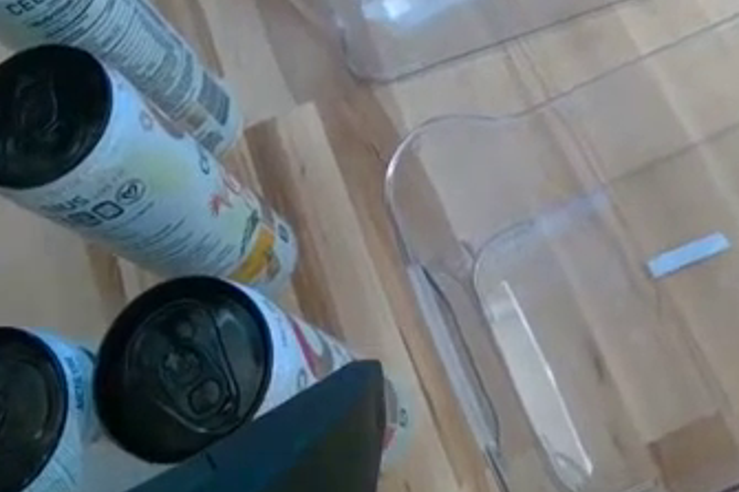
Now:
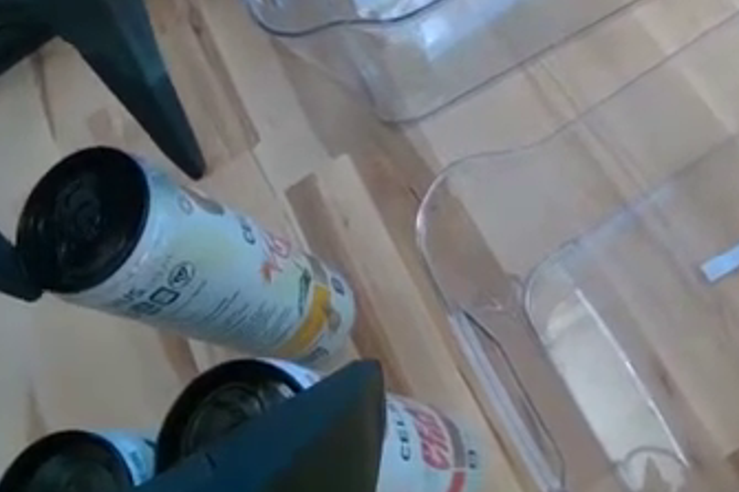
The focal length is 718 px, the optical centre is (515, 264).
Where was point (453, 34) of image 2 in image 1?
[438, 1]
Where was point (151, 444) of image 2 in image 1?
[89, 355]
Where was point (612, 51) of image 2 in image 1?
[589, 44]
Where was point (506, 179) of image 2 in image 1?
[470, 152]
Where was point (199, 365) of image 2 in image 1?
[128, 284]
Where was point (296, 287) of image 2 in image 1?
[242, 226]
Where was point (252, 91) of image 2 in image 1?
[222, 25]
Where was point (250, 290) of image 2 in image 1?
[196, 220]
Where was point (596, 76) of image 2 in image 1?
[571, 65]
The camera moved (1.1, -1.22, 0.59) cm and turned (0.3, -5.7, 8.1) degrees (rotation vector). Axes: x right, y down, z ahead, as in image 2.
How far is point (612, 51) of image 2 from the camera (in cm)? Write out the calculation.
Same point in image 1: (589, 44)
Lens distortion: small
With the camera's turn undone = (589, 44) rotated by (-0.3, 5.7, -8.1) degrees = (630, 32)
Parallax in y = 32 - 51 = -19 px
Pixels from centre = 32 - 264 = -232 px
Depth = (focal length · move down - pixels from centre · move ahead) / parallax = (718 · (-1.22) - (-232) · 0.59) / (-19) = (-875.96 - (-136.88)) / (-19) = -739.08 / (-19) = 38.9 cm
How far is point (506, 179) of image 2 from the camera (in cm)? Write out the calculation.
Same point in image 1: (470, 152)
Lens distortion: small
With the camera's turn undone = (470, 152) rotated by (-0.3, 5.7, -8.1) degrees = (526, 158)
Parallax in y = 158 - 179 = -21 px
Pixels from centre = 158 - 264 = -106 px
Depth = (focal length · move down - pixels from centre · move ahead) / parallax = (718 · (-1.22) - (-106) · 0.59) / (-21) = (-875.96 - (-62.54)) / (-21) = -813.42 / (-21) = 38.7 cm
